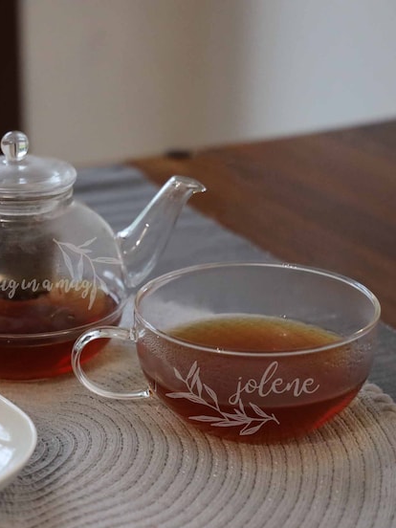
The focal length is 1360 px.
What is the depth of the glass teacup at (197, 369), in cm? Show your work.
Edge pixels: (82, 334), (362, 388)
Real size ≈ 14.2 cm
Apparent size = √((362 - 82)² + (388 - 334)²) = 285 px
Distance from the camera = focal length · real size / apparent size = 1360 · 14.2 / 285 = 67.8 cm
